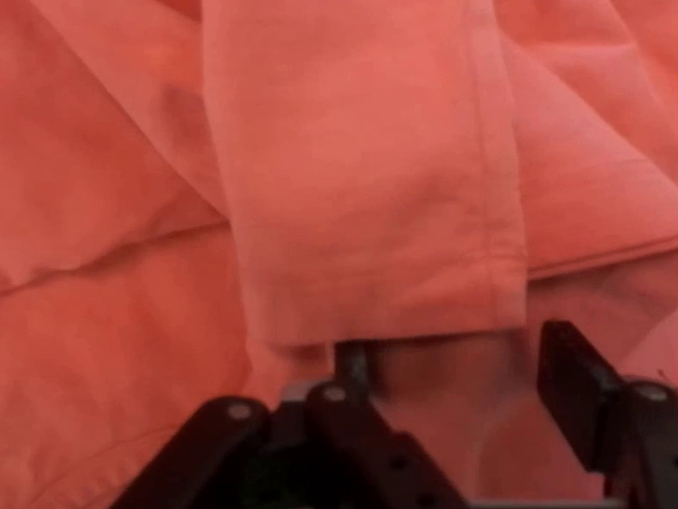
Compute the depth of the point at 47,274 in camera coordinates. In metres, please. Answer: approx. 0.177 metres
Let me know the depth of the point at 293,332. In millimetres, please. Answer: approx. 147 millimetres
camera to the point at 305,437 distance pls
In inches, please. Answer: approx. 4.6 inches
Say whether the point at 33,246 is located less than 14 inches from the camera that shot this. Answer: yep
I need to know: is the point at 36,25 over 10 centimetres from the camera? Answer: yep
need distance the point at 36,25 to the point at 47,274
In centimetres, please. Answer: approx. 6.5 centimetres
